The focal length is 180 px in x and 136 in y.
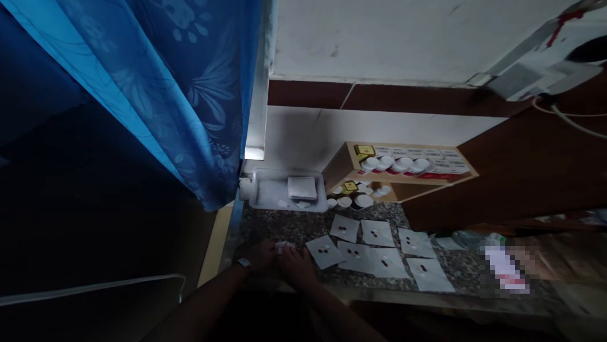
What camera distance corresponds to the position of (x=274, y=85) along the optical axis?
1.137 ft

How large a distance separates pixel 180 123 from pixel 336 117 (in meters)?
0.35

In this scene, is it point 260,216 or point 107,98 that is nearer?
point 107,98

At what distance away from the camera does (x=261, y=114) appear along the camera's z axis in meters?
0.50

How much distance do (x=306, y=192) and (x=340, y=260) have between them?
0.944ft

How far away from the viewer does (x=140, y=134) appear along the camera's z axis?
0.36 m

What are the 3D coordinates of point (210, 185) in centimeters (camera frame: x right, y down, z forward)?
(-35.0, 7.6, 64.4)

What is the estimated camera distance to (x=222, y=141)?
0.36m

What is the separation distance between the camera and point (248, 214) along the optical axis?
25.87 inches

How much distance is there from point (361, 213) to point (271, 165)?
1.309 feet

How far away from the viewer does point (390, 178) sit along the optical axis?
59.2 cm

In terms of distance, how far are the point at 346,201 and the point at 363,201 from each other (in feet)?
0.18

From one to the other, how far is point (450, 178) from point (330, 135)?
359 mm

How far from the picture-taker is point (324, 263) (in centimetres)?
62.2

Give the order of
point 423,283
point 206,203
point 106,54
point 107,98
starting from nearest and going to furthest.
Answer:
point 106,54, point 107,98, point 423,283, point 206,203

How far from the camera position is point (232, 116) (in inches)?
11.87

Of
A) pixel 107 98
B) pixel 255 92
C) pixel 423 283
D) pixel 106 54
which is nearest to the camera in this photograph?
pixel 106 54

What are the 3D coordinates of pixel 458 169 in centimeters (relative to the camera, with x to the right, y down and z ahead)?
(37.6, -1.1, 56.5)

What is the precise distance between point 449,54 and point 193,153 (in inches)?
22.50

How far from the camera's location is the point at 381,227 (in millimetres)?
736

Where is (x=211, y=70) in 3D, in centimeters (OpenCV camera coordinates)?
(-10.7, -15.8, 18.7)

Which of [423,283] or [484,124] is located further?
[423,283]

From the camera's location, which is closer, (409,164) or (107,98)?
(107,98)
